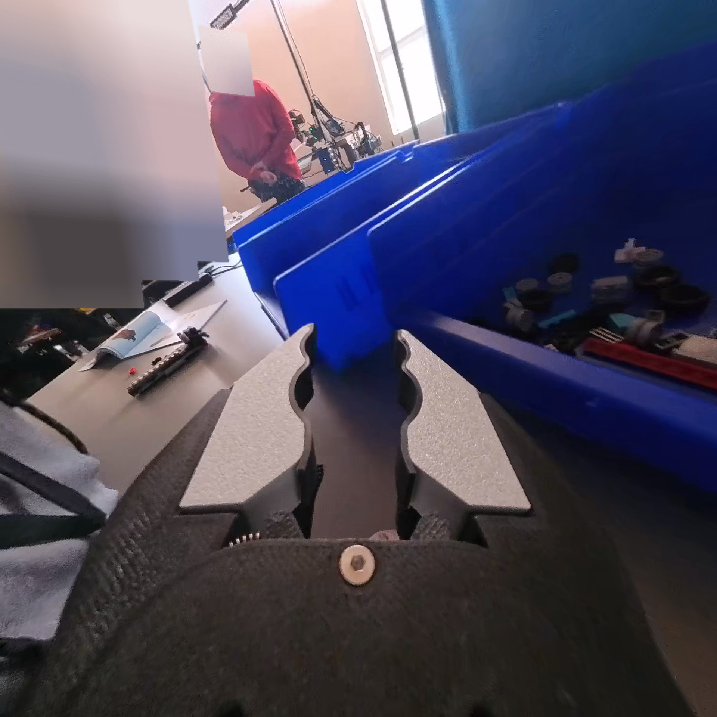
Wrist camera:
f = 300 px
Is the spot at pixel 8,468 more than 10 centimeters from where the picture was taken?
Yes.
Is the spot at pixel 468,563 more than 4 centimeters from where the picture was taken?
Yes.
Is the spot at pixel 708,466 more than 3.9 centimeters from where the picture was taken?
Yes.
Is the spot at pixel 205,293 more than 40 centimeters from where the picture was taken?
Yes.
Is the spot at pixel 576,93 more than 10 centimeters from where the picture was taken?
Yes.
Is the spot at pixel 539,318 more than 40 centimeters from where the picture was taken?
No.
